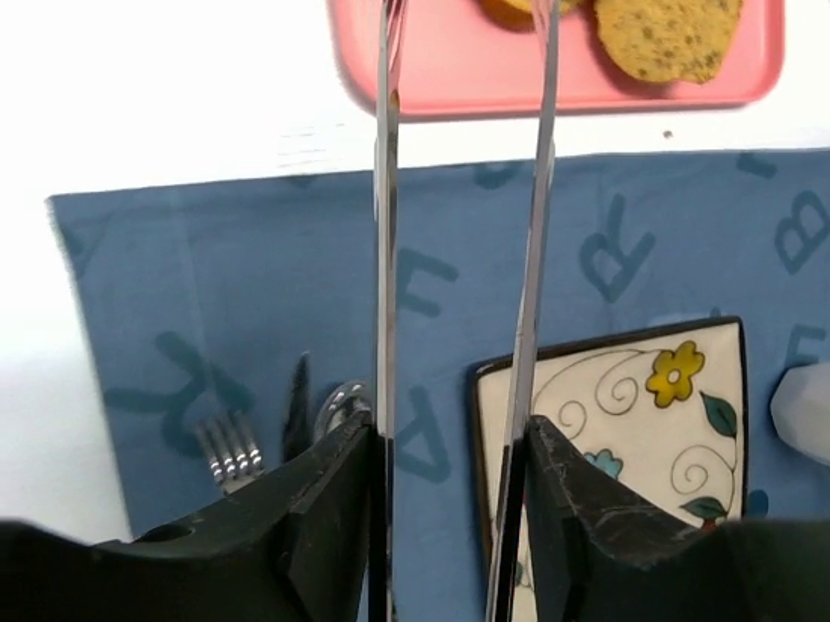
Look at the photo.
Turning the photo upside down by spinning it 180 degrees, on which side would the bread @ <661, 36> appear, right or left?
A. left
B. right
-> A.
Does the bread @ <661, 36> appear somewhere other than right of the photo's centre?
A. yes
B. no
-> B.
